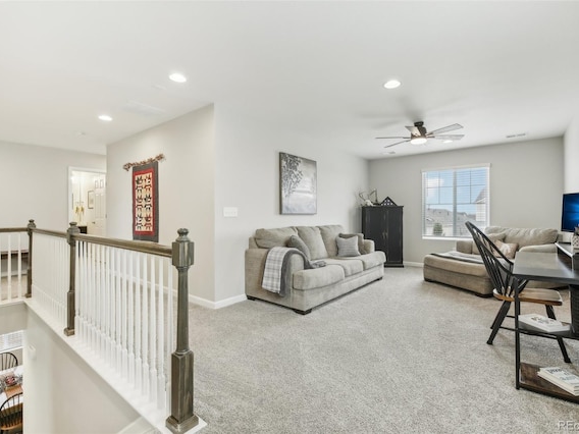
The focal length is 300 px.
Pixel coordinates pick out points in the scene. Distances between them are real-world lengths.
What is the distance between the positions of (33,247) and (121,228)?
1445 mm

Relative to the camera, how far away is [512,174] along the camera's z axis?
532cm

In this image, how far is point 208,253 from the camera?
142 inches

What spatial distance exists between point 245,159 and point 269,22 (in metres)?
2.05

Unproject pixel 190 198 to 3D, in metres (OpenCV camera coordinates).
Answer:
(-1.28, -0.24, 3.87)

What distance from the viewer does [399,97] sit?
3.31 m

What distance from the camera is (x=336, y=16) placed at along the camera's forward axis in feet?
6.44

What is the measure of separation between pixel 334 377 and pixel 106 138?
5.22 meters

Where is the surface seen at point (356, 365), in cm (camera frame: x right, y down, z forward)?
(49, 109, 216)

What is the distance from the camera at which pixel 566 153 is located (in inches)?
182

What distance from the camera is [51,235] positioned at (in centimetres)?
314

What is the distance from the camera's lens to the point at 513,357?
2223 mm

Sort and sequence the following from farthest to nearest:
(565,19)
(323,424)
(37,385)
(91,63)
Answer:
1. (37,385)
2. (91,63)
3. (565,19)
4. (323,424)

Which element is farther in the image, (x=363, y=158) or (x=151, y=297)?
(x=363, y=158)

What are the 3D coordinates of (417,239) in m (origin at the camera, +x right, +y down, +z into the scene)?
(2.80, 0.50, 6.38)

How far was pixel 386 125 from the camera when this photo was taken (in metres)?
4.37

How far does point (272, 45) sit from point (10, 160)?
5.71 meters

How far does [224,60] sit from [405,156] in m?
5.04

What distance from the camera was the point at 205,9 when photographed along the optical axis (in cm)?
192

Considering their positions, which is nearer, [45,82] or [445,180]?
[45,82]

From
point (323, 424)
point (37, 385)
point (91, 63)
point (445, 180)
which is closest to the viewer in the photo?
point (323, 424)

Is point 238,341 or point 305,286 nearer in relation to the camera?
point 238,341

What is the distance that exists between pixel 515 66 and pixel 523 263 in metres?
1.78
